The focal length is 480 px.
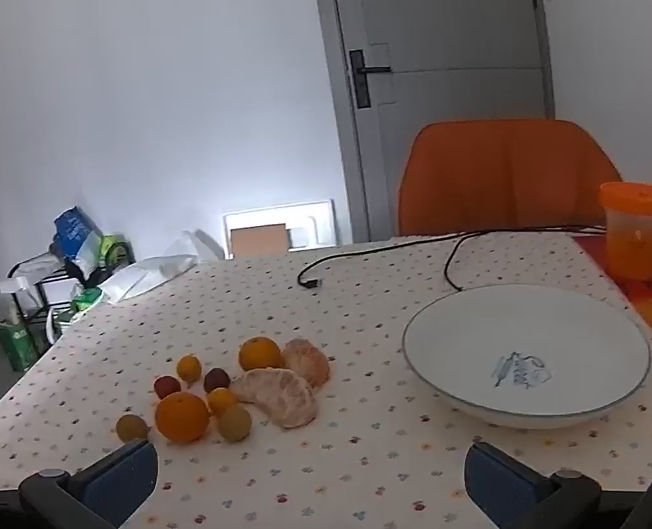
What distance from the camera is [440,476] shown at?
285 millimetres

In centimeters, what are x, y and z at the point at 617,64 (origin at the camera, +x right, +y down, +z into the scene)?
(85.7, -62.4, 115.2)

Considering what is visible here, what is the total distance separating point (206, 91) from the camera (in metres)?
1.826

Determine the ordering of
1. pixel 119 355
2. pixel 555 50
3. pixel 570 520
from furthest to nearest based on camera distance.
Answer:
pixel 555 50 → pixel 119 355 → pixel 570 520

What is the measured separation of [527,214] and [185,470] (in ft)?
2.657

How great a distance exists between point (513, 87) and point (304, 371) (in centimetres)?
172.0

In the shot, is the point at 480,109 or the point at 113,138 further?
the point at 113,138

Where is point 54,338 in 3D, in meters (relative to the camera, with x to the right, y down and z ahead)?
(-1.122, 0.278, 1.752)

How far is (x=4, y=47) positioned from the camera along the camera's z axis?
68.81 inches

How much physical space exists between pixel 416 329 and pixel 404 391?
55mm

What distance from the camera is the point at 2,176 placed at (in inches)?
77.87

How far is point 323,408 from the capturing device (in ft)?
1.226

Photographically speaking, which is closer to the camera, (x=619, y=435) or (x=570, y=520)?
(x=570, y=520)

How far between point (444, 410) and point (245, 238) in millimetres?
1701

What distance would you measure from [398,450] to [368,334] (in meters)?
0.171

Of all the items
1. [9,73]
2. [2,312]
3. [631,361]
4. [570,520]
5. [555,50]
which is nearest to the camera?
[570,520]

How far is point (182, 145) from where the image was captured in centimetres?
191.4

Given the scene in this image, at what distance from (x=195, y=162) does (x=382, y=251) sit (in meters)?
1.444

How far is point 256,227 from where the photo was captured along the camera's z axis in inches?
77.58

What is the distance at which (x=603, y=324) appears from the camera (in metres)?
0.374

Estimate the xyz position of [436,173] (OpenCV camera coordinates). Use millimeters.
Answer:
(208, -176, 886)

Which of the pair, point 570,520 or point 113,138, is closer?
point 570,520

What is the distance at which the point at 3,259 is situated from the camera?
214.0 centimetres
